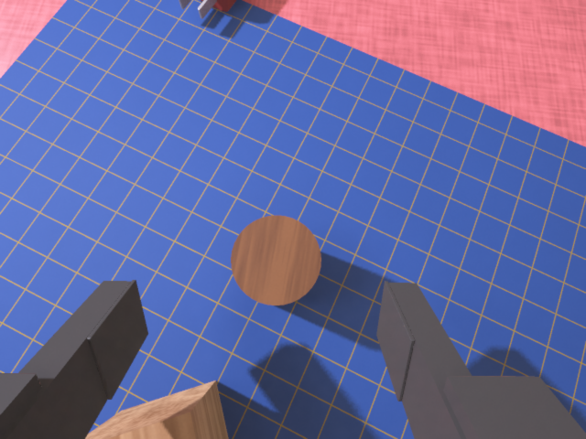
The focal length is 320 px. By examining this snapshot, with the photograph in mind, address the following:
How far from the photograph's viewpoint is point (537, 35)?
0.198 meters

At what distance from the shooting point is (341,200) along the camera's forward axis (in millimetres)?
165

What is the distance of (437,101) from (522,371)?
0.475 ft

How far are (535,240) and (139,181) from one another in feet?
0.674

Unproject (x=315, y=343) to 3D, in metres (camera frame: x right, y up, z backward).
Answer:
(0.010, -0.057, -0.148)

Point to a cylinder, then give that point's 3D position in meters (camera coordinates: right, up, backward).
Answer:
[276,260], at (-0.006, -0.015, -0.115)

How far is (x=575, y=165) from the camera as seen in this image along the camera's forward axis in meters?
0.176

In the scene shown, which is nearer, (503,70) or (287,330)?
(287,330)

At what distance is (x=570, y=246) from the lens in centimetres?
16.4

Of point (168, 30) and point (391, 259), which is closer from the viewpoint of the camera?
point (391, 259)

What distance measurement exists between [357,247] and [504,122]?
113mm

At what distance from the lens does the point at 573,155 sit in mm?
177

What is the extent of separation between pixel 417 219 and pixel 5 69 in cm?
24.1

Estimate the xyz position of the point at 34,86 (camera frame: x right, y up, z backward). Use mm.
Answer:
(-142, 73, -175)

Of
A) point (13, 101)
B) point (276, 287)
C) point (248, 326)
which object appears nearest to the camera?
point (276, 287)

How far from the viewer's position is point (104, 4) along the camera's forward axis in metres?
0.190

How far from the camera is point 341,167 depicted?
17.0 centimetres

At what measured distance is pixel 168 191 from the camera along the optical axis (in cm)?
16.3
